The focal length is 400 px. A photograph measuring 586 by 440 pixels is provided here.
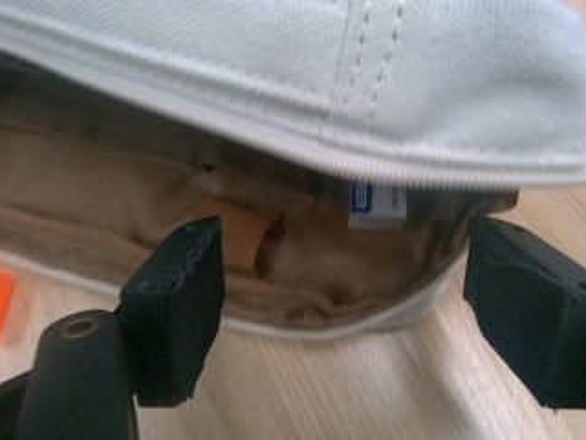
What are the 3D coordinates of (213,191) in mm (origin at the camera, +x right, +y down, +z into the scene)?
(-28, -10, 141)

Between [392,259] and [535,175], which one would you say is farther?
[392,259]

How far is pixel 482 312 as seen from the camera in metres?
0.088

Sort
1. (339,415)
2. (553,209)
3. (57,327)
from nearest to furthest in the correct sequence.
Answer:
1. (57,327)
2. (339,415)
3. (553,209)

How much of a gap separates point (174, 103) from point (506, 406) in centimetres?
12.3

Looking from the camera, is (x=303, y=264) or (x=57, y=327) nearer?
(x=57, y=327)

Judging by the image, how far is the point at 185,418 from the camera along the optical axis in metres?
0.123

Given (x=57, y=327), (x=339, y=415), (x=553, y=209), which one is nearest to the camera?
(x=57, y=327)

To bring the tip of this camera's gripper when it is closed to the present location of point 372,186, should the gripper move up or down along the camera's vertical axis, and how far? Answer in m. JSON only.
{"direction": "up", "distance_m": 0.018}

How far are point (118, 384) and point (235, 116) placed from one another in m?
0.051

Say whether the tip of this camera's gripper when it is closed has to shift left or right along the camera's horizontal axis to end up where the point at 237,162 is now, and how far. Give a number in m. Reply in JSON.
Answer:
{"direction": "left", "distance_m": 0.034}

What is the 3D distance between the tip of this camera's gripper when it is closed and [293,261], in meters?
0.025

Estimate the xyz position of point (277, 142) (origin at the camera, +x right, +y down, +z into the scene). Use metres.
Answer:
(-0.003, -0.015, 0.077)

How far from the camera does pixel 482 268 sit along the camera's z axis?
87mm

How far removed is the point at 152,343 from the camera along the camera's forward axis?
2.68 inches

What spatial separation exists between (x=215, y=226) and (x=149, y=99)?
31 mm

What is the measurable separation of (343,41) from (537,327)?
6.2 cm

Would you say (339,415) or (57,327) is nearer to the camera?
(57,327)

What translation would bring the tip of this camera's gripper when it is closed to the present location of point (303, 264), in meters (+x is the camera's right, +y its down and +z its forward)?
(-0.010, 0.008, 0.019)

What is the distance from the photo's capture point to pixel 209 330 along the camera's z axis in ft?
0.281

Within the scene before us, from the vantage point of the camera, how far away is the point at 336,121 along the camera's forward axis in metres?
0.073

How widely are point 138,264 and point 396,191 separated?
0.294ft

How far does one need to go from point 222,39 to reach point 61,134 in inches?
4.49

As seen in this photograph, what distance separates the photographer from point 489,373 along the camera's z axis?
120mm

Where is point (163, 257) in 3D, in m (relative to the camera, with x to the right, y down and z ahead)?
(-0.025, 0.007, 0.079)

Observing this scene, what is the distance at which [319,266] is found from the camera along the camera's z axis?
13.0 cm

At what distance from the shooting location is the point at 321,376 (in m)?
0.124
